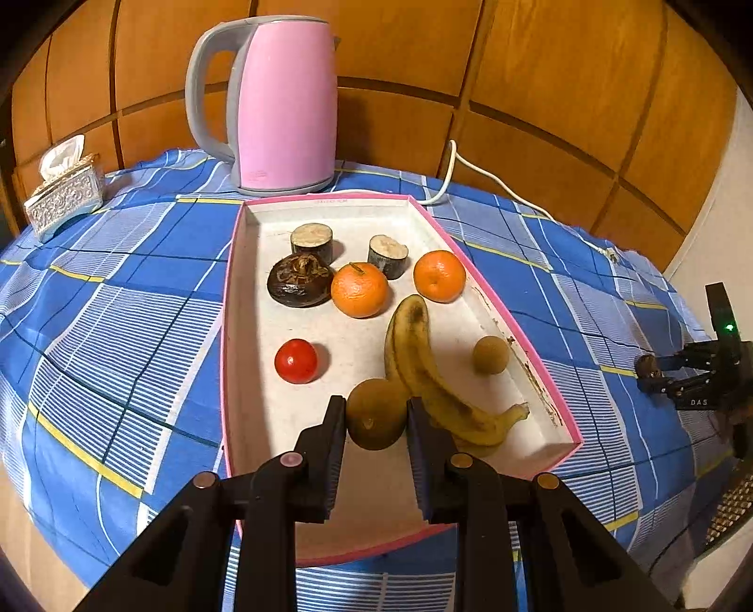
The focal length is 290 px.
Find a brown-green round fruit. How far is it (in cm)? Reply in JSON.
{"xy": [375, 417], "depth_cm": 10.7}
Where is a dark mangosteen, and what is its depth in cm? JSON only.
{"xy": [299, 280], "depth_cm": 19.3}
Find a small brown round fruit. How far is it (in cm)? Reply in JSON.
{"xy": [491, 354], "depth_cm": 18.2}
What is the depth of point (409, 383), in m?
0.151
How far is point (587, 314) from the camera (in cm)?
28.8
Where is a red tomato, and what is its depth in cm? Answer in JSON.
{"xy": [295, 361], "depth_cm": 15.3}
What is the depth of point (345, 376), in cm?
17.7
